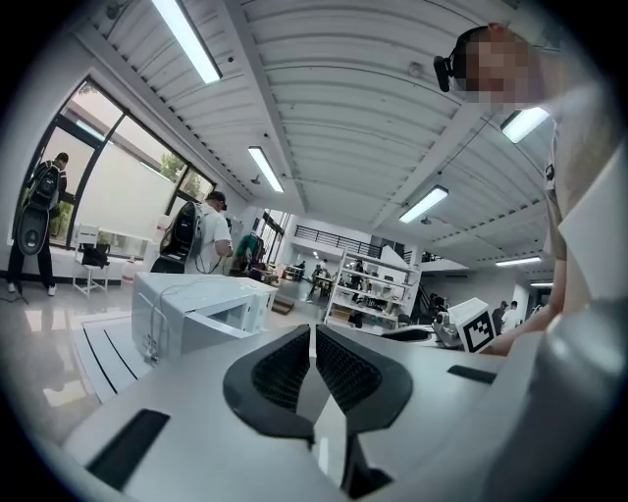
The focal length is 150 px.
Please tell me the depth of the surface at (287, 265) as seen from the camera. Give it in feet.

17.9

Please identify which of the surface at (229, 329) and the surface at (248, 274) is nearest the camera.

surface at (229, 329)

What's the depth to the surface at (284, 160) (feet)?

6.9

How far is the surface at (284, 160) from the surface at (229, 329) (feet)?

8.2

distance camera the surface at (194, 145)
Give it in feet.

6.6

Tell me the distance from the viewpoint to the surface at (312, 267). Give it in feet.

18.2

